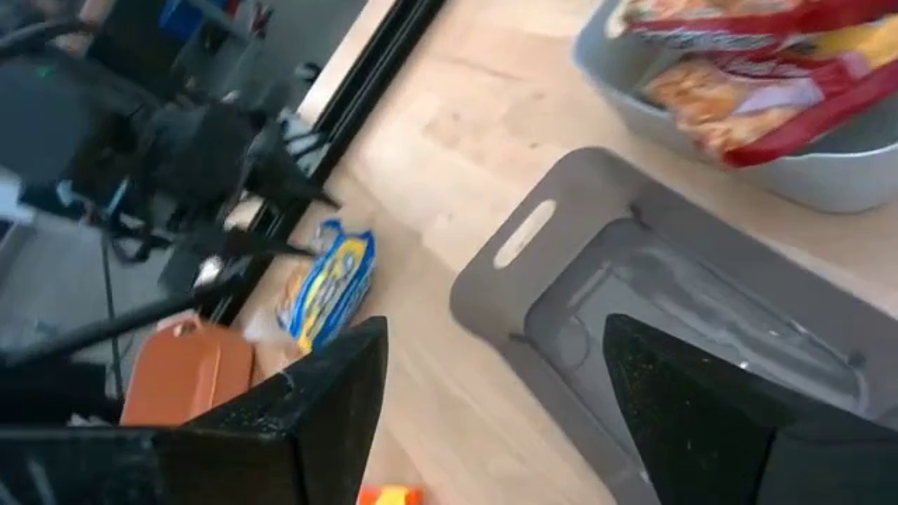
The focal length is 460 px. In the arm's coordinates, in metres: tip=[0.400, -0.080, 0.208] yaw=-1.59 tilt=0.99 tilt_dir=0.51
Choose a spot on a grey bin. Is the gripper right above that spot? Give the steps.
Grey bin: at (836, 177)
Where the gripper would land: (693, 412)
Error right in the image ≈ 0.094 m
Error up in the image ≈ 0.095 m
Image right, in the arm's axes = (cos(yaw), sin(yaw)) = (cos(-1.59), sin(-1.59)) = (-0.019, -1.000)
Image up, in the arm's axes = (-sin(yaw), cos(yaw)) = (1.000, -0.019)
Move = error right * image right + error up * image up = 0.094 * (-0.019, -1.000) + 0.095 * (1.000, -0.019) = (0.093, -0.096) m
New position = tip + move = (0.400, -0.080) + (0.093, -0.096) = (0.493, -0.176) m
Distance to move = sqrt(0.093^2 + (-0.096)^2) = 0.134 m
Lined up (within 0.02 m)? 0.134 >= 0.02, so no
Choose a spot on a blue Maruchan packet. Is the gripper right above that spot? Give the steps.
Blue Maruchan packet: at (326, 293)
Where the gripper would land: (693, 412)
Error right in the image ≈ -0.301 m
Error up in the image ≈ 0.128 m
Image right, in the arm's axes = (cos(yaw), sin(yaw)) = (cos(-1.59), sin(-1.59)) = (-0.019, -1.000)
Image up, in the arm's axes = (-sin(yaw), cos(yaw)) = (1.000, -0.019)
Move = error right * image right + error up * image up = -0.301 * (-0.019, -1.000) + 0.128 * (1.000, -0.019) = (0.134, 0.299) m
New position = tip + move = (0.400, -0.080) + (0.134, 0.299) = (0.534, 0.219) m
Distance to move = sqrt(0.134^2 + 0.299^2) = 0.328 m
Lined up (within 0.02 m)? 0.328 >= 0.02, so no
